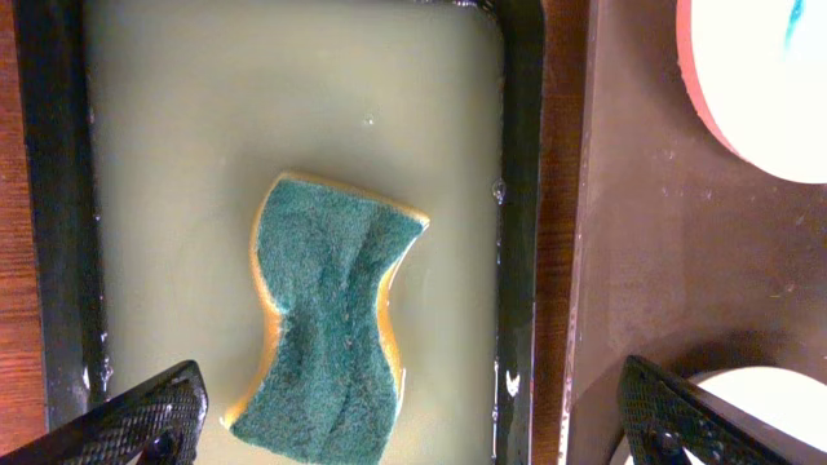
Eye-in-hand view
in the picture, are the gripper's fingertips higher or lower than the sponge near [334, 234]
lower
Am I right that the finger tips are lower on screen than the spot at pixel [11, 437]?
no
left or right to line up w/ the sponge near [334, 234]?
left
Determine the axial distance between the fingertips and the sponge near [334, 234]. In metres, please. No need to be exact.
0.09
